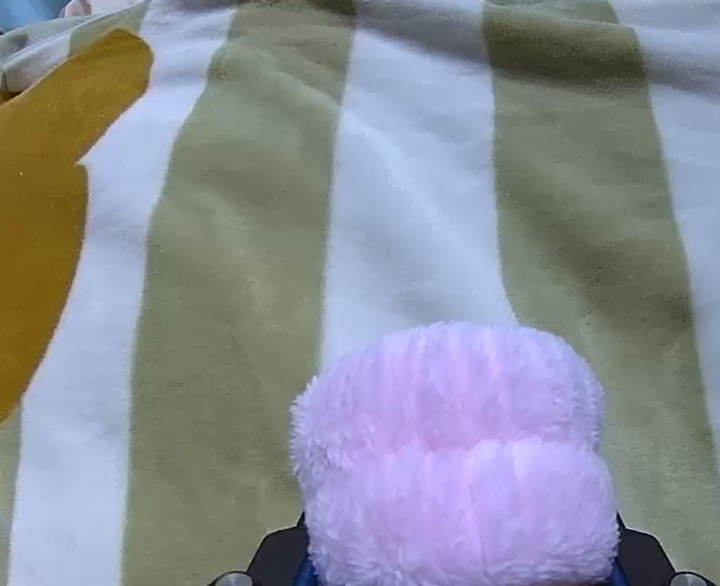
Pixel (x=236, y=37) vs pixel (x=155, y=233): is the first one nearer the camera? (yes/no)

No.

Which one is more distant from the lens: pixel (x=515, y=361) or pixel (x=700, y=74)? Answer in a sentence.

Between pixel (x=515, y=361) and pixel (x=700, y=74), the one lying at greater depth is pixel (x=700, y=74).

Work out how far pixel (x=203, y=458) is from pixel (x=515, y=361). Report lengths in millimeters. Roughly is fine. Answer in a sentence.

Taking depth into account, pixel (x=203, y=458) and pixel (x=515, y=361) are 106 mm apart.

